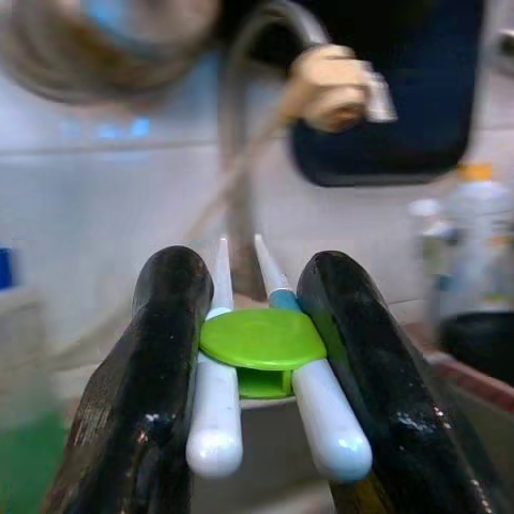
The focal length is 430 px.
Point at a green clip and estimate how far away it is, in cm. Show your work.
Pixel: (262, 338)
Endpoints: (205, 353), (326, 353)
Size in the image = 326 - 205 = 121 px
Real size: about 2.2 cm
Distance from the camera = focal length * real size / size in the image = 430 * 2.2 / 121 = 7.8 cm
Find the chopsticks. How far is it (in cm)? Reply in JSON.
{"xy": [220, 411], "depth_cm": 6.5}
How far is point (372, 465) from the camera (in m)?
0.060
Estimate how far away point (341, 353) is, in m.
0.073
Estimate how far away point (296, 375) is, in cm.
7.5
